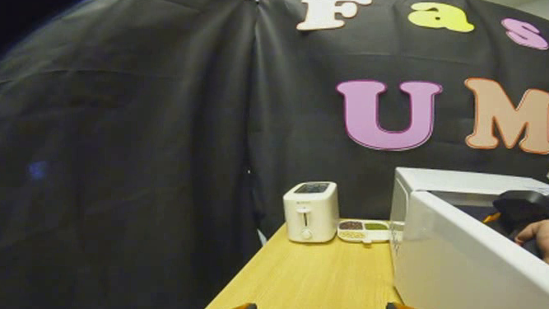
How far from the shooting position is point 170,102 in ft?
2.02

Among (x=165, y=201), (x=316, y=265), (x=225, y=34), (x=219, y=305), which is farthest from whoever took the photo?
(x=225, y=34)

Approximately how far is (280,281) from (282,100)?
63.0 centimetres

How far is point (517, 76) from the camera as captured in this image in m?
0.53

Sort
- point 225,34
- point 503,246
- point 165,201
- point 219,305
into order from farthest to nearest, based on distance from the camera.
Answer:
point 225,34 → point 165,201 → point 219,305 → point 503,246

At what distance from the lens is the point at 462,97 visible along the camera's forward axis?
628 mm

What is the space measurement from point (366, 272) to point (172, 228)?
19.39 inches

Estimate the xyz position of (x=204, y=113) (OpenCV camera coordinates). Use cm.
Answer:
(-19.8, -13.8, 72.1)

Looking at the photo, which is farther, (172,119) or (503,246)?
(172,119)

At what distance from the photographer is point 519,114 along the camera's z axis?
545 millimetres

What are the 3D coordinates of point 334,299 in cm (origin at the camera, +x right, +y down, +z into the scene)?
(9.7, 27.8, 37.4)

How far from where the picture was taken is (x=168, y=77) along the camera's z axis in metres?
0.60

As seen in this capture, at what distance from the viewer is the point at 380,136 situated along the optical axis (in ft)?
2.49

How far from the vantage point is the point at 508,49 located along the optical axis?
1.723 ft

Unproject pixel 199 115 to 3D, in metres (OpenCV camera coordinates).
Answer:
(-0.207, -0.128, 0.704)

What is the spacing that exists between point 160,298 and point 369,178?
2.437ft

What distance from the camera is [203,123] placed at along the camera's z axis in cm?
71.9

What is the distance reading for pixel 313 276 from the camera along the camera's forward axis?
1.525 feet

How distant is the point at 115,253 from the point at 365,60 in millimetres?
883

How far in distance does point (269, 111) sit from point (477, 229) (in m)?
0.75

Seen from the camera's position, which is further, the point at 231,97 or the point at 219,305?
the point at 231,97

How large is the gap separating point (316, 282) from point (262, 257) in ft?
0.54

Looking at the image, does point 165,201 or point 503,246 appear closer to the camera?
point 503,246
